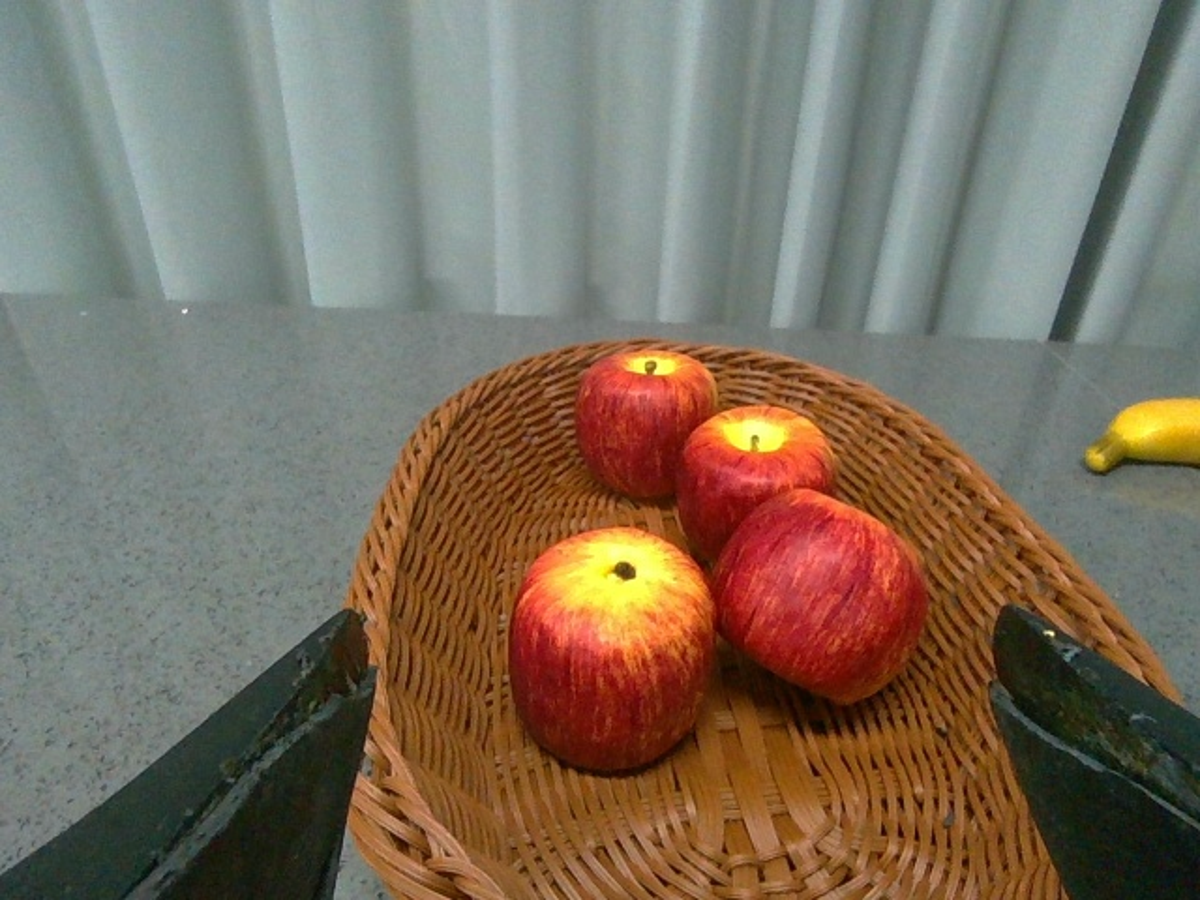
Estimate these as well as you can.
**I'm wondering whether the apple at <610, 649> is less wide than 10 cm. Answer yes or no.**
yes

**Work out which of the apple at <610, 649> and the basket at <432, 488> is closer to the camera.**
the apple

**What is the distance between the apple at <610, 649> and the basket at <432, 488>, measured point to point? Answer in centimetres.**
11.7 cm

